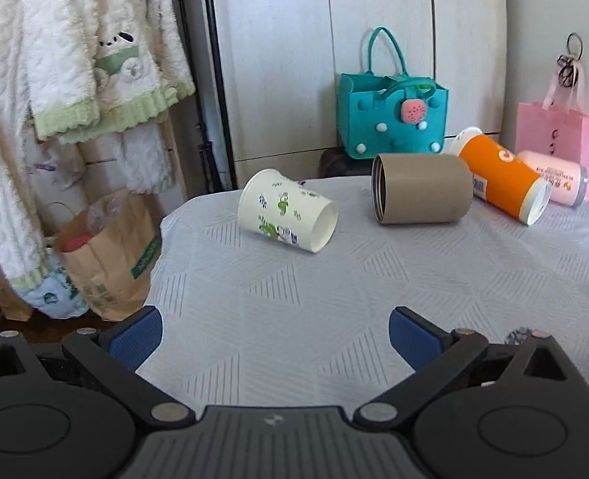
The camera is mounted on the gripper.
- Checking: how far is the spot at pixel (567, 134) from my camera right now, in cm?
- 77.5 centimetres
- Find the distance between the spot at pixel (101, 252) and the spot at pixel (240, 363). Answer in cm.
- 78.1 centimetres
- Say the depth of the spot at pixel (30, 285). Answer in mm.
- 663 millimetres
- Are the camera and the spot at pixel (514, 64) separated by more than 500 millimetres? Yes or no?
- yes
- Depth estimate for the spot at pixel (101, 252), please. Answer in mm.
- 859 millimetres
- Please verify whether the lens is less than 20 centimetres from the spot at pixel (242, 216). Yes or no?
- no
